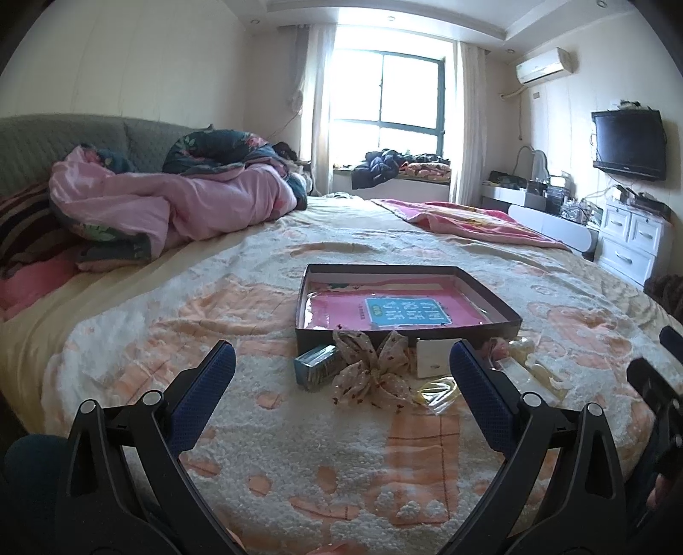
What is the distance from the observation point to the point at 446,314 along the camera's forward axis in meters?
0.39

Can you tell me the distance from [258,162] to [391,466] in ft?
4.14

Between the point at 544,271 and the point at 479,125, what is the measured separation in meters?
2.75

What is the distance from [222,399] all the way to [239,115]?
3.14 meters

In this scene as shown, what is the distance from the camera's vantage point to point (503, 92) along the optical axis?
2.30 metres

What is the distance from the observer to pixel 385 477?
150 millimetres

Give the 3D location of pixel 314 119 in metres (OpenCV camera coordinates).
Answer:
(-0.279, -1.608, 2.440)

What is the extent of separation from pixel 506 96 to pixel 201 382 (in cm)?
382.6

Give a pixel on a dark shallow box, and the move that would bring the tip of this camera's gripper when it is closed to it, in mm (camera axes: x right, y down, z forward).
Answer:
[490,294], offset (246, 1, 252)

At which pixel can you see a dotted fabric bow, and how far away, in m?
[371,376], 0.233 m

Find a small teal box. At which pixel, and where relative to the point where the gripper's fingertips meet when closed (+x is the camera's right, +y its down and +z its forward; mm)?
(318, 368), offset (-21, 54, 102)

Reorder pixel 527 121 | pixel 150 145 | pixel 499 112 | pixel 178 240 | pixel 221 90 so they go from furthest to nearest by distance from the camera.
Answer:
1. pixel 499 112
2. pixel 527 121
3. pixel 221 90
4. pixel 150 145
5. pixel 178 240

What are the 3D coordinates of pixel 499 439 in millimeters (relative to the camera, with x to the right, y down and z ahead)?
(49, 52, 58)

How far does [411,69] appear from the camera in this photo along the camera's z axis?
2.79 metres

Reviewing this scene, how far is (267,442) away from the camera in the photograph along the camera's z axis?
17.4 cm

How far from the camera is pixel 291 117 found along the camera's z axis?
257.8cm

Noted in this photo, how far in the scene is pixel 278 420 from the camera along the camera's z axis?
196 mm

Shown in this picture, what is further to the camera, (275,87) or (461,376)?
(275,87)

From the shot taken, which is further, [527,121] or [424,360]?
[527,121]

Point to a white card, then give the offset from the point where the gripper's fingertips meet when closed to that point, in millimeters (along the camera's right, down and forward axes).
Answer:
(433, 363), offset (100, 63, 129)

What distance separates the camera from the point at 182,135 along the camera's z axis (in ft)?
4.78
